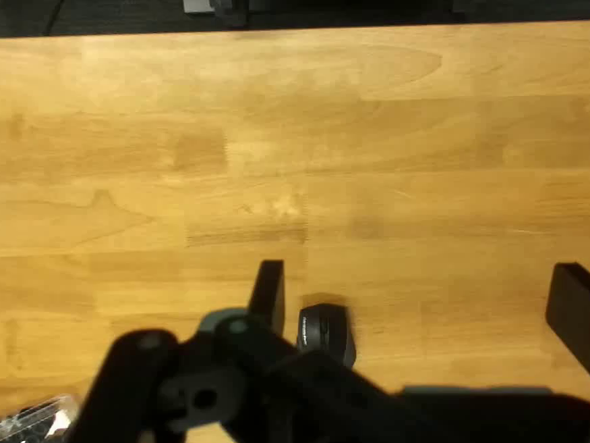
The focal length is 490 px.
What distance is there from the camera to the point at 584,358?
0.136 meters

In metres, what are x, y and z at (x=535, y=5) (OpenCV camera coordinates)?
(0.598, -0.539, 1.207)

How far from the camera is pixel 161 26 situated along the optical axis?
126.6cm

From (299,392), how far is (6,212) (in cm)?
56.3

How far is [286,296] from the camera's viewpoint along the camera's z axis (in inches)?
22.50

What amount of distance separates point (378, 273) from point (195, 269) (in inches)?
8.16

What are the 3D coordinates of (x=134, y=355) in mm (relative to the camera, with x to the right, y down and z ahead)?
(-33, 28, 105)

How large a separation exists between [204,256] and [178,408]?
456 mm

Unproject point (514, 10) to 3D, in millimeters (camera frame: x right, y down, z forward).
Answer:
(546, -526, 1210)

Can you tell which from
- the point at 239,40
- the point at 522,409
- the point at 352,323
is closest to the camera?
the point at 522,409

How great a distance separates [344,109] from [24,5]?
1149mm

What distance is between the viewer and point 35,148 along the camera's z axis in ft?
1.747

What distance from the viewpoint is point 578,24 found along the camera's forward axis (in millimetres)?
481

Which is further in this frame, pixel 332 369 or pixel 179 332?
pixel 179 332

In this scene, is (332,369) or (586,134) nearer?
(332,369)

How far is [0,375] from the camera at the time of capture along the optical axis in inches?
24.09

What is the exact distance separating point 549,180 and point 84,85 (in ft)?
1.631

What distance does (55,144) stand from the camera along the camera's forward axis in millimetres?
531

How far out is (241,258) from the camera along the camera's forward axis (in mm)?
560

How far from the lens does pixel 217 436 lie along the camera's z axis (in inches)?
24.78

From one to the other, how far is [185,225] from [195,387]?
1.478ft

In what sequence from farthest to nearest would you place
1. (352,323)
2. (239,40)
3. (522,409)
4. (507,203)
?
1. (352,323)
2. (507,203)
3. (239,40)
4. (522,409)

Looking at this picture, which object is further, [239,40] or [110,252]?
[110,252]
